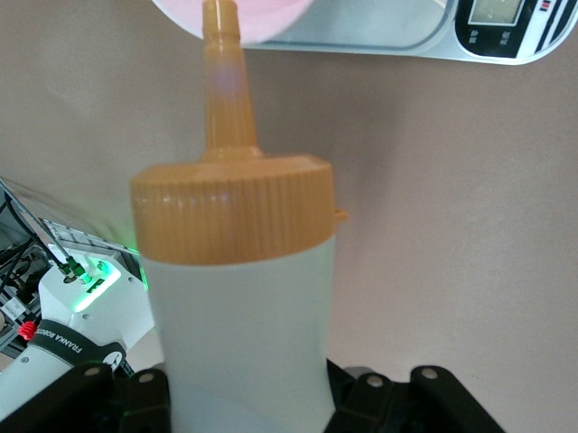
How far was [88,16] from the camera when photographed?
280 millimetres

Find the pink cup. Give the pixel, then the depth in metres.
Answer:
[262,18], 0.184 metres

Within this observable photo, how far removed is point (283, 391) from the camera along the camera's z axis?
10.6cm

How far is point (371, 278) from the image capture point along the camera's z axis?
349 millimetres

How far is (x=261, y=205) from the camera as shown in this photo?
9.4 cm

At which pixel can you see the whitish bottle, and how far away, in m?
[240,316], 0.096 m

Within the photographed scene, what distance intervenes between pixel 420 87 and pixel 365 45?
0.056m

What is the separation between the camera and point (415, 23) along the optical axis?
17.0 centimetres

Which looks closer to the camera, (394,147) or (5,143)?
(394,147)

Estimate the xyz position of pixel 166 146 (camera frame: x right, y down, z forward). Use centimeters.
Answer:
(-12.3, -7.0, 34.3)

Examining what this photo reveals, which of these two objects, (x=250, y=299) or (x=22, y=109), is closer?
(x=250, y=299)

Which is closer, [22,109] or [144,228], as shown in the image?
[144,228]

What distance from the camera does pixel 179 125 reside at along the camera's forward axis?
0.319 m

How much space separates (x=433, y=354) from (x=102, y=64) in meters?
0.443

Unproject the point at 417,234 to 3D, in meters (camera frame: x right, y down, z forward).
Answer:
(0.106, 0.014, 0.294)

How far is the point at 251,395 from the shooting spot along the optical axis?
0.102m

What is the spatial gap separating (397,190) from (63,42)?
0.319 metres

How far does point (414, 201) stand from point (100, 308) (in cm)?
45.8

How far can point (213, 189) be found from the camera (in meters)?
0.090
